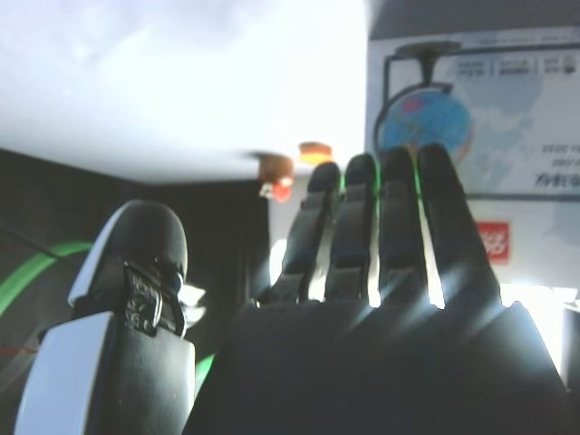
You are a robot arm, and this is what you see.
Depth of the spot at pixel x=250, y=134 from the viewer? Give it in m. About 0.370 m from the camera.
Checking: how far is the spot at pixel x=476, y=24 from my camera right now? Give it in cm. It's 16.8 cm away.
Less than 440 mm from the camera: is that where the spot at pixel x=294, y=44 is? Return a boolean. true
